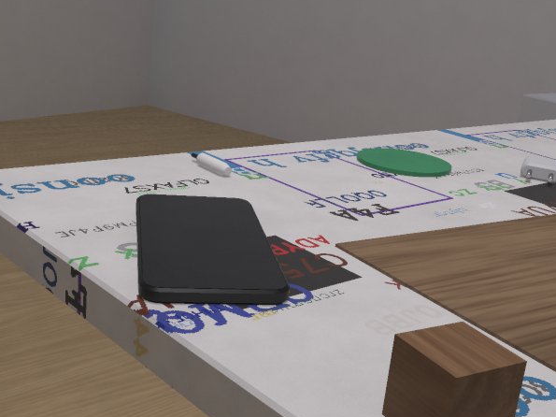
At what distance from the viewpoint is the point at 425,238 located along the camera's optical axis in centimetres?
51.0

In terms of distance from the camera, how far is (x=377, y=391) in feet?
1.054

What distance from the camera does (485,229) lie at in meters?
0.543

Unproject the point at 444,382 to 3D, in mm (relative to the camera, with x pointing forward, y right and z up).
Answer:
(272, 58, -61)

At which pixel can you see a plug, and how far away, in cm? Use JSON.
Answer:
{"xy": [212, 164], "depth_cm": 61.6}

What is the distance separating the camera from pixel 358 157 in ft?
2.324

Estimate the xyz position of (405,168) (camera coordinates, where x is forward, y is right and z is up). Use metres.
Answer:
(0.682, 0.111, 0.035)

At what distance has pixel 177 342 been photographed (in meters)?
0.350

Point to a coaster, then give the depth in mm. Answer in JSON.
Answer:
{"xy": [404, 162], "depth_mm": 706}

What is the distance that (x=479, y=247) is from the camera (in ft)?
1.657

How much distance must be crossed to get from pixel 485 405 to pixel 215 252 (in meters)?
0.192

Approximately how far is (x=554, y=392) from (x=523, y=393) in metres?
0.015

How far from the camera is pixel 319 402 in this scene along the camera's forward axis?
1.013 feet

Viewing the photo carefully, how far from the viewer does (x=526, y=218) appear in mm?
581

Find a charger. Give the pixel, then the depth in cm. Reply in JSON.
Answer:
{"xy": [541, 169], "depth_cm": 70.5}
